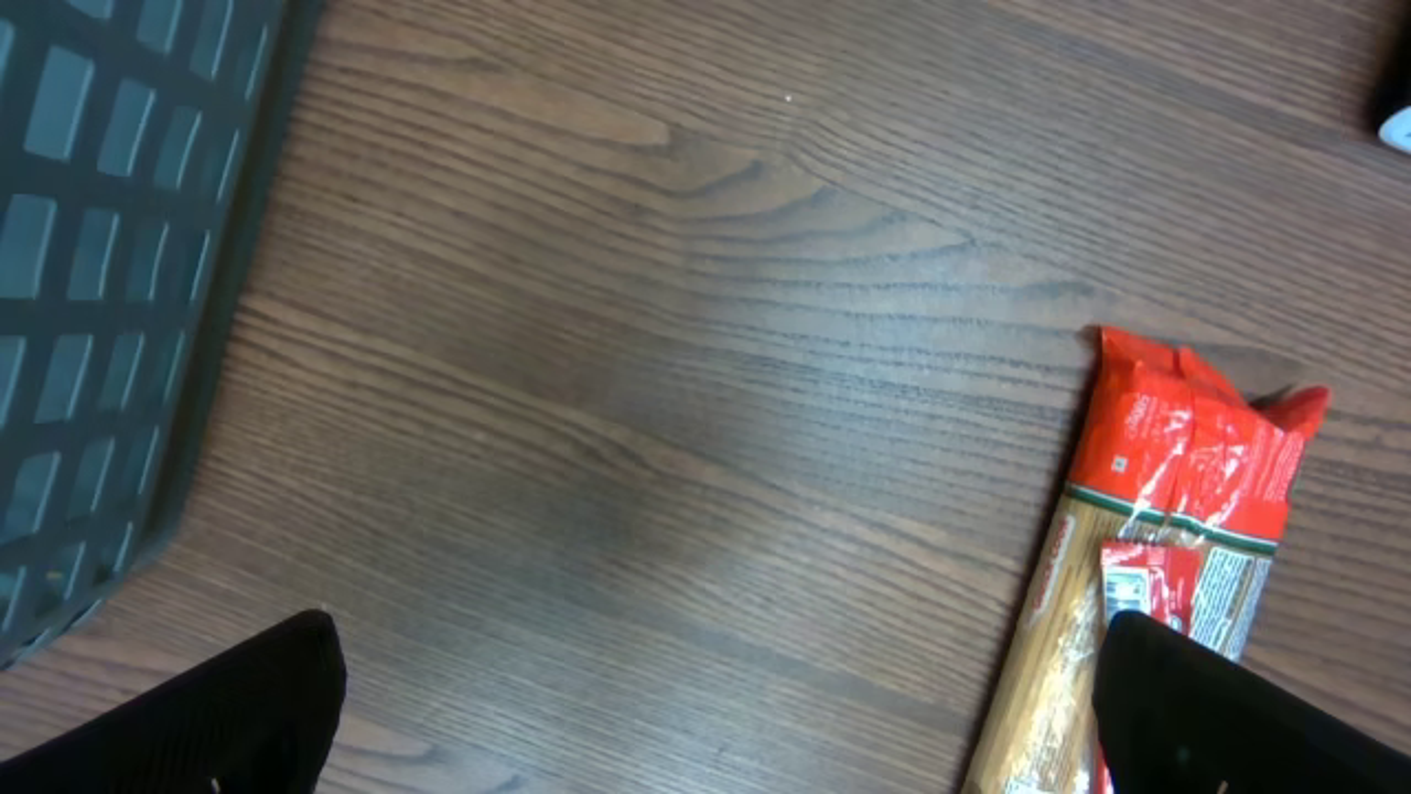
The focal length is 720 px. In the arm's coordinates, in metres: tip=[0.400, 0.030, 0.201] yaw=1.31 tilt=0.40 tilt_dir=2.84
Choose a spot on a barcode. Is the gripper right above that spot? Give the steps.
Barcode: pixel (1125, 581)
Going straight down, the gripper lands at: (697, 450)
Error right in the image ≈ 0.162 m
Error up in the image ≈ -0.045 m
Image right, in the arm's axes = (cos(yaw), sin(yaw)) = (cos(1.31), sin(1.31)) = (0.258, 0.966)
Image up, in the arm's axes = (-sin(yaw), cos(yaw)) = (-0.966, 0.258)
Move = error right · image right + error up · image up = 0.162 · (0.258, 0.966) + (-0.045) · (-0.966, 0.258) = (0.085, 0.145) m
New position = tip + move = (0.400, 0.030) + (0.085, 0.145) = (0.485, 0.175) m
Length of the move = √(0.085² + 0.145²) = 0.168 m
Lined up (within 0.02 m)? 0.168 ≥ 0.02, so no
